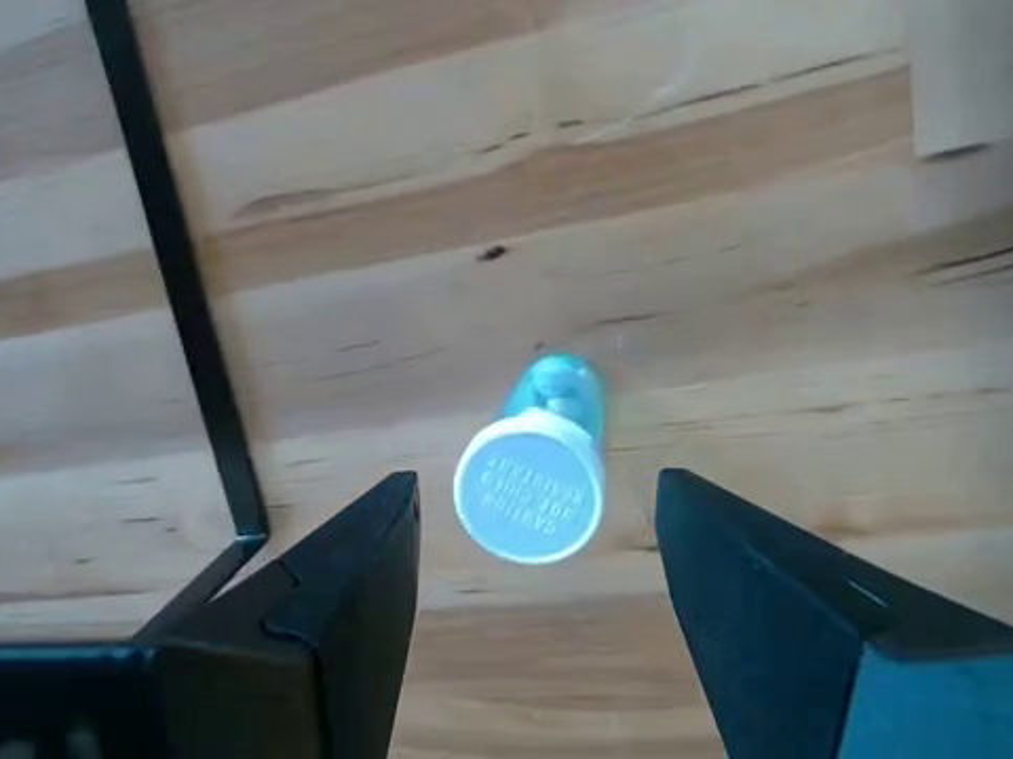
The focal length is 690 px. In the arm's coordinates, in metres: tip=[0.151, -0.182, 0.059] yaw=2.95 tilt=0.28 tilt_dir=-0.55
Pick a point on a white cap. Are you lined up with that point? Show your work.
White cap: at (528, 485)
Going straight down, the gripper lands at: (557, 479)
Error right in the image ~ -0.005 m
Error up in the image ~ -0.002 m
Image right, in the arm's axes = (cos(yaw), sin(yaw)) = (cos(2.95), sin(2.95)) = (-0.982, 0.190)
Image up, in the arm's axes = (-sin(yaw), cos(yaw)) = (-0.190, -0.982)
Move = error right * image right + error up * image up = -0.005 * (-0.982, 0.190) + (-0.002) * (-0.190, -0.982) = (0.005, 0.001) m
Goal = tip + move = (0.151, -0.182) + (0.005, 0.001) = (0.156, -0.181) m
Length of the move = sqrt(0.005**2 + 0.001**2) = 0.005 m
Lined up (within 0.02 m)? 0.005 < 0.02, so yes
